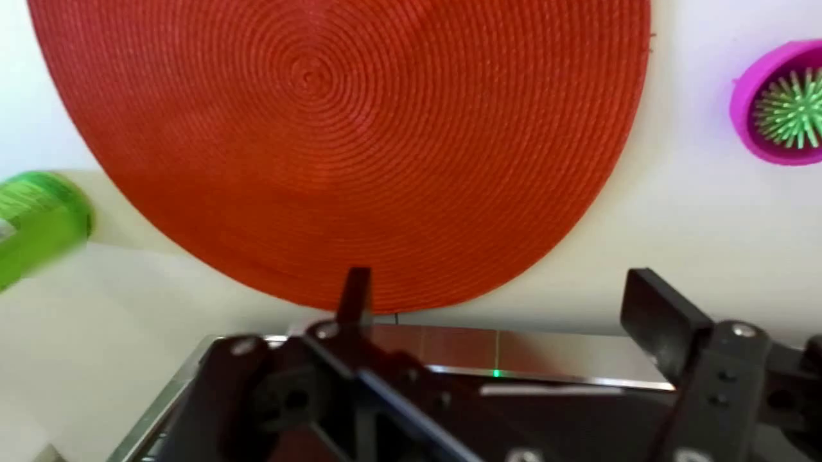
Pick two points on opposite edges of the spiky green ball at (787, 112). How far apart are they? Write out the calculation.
True span ≈ 3.3 cm
Edges: (787, 80), (787, 147)
Apparent span = 147 − 80 = 67 px
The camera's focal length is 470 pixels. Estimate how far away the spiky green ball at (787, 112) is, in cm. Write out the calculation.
Depth = focal length × true span / apparent span = 470 × 3.3 / 67 = 23.1 cm
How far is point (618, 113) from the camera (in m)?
0.268
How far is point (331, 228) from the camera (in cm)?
34.0
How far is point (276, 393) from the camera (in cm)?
11.1
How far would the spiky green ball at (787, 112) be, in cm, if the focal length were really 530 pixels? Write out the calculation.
Depth = focal length × true span / apparent span = 530 × 3.3 / 67 = 26.1 cm
